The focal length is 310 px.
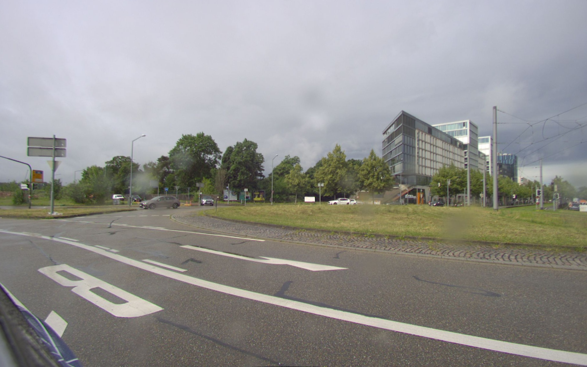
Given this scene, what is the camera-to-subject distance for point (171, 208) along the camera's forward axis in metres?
34.7

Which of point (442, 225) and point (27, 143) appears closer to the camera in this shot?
point (442, 225)

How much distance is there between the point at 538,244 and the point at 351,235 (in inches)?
194

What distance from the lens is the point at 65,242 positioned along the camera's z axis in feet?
30.4

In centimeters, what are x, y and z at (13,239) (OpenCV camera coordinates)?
(-918, 185, 1019)

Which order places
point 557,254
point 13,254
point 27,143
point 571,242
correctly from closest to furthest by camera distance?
1. point 557,254
2. point 13,254
3. point 571,242
4. point 27,143

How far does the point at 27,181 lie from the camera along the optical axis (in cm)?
4359

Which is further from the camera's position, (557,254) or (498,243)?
(498,243)

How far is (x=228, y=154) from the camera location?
7805cm

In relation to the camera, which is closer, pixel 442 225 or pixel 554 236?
pixel 554 236

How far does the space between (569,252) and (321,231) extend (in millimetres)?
6606

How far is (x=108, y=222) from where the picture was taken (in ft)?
54.7

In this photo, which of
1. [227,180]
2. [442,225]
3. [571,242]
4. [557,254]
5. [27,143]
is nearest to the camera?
[557,254]

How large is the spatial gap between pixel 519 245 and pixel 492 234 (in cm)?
153

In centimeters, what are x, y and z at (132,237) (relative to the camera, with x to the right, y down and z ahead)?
(-544, 184, 1059)

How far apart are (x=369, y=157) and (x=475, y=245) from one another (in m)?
63.6

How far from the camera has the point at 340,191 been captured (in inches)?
2619

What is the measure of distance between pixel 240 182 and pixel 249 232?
66.4 meters

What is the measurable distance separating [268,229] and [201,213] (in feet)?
37.9

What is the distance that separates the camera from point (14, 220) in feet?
59.7

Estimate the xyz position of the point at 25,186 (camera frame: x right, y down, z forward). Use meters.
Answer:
(-37.27, 0.52, 43.09)

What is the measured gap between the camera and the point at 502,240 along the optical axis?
27.6 feet

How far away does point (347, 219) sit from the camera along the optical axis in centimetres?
1574
